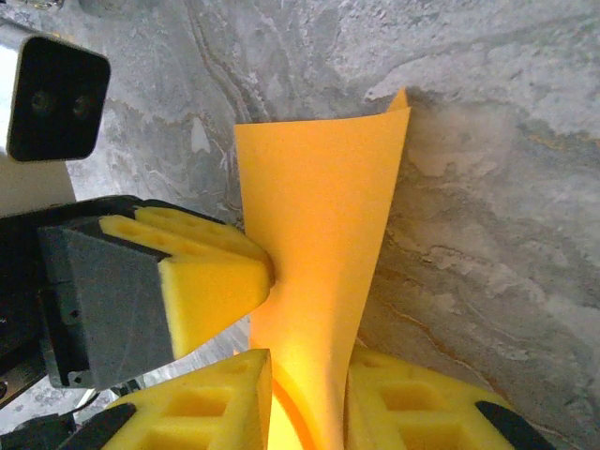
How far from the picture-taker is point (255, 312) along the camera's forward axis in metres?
0.161

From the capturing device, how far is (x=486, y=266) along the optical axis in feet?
0.260

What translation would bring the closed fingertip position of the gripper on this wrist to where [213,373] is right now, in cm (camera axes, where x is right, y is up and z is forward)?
(-1.9, 0.5, -1.8)

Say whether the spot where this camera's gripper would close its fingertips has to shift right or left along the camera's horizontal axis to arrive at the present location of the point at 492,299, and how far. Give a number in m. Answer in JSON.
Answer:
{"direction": "right", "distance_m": 0.041}

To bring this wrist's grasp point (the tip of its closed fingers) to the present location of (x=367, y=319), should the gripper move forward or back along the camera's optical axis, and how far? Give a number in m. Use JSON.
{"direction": "forward", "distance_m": 0.018}

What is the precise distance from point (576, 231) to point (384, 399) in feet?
0.154

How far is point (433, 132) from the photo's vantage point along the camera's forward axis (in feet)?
0.272

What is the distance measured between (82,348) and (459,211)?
0.139 m

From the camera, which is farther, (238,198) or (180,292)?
(238,198)

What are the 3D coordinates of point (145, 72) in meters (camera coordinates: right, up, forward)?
(-0.096, 0.094, 0.225)

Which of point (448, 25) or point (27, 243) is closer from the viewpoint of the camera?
point (448, 25)

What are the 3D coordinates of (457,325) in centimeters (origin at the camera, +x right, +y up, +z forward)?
(3.7, -2.4, 8.8)

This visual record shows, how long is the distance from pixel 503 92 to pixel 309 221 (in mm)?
64

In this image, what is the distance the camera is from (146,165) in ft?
0.844

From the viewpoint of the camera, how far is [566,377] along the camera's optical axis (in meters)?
0.071

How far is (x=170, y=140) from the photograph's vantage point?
213 millimetres

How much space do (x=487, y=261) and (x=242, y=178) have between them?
3.90 inches

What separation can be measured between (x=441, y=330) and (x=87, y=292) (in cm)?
10.9

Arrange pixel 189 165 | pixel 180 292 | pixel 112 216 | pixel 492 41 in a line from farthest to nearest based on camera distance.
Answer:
pixel 189 165
pixel 112 216
pixel 180 292
pixel 492 41

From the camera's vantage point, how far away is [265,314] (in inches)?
5.97

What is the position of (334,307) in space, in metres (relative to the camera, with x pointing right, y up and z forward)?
(0.010, -0.025, 0.113)

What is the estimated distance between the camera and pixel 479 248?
80mm

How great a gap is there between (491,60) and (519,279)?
44 mm

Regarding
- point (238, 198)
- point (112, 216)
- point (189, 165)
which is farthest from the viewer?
point (189, 165)

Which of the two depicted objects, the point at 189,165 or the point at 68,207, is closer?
the point at 68,207

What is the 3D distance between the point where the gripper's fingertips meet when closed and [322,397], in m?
0.036

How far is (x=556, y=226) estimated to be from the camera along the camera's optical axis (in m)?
0.067
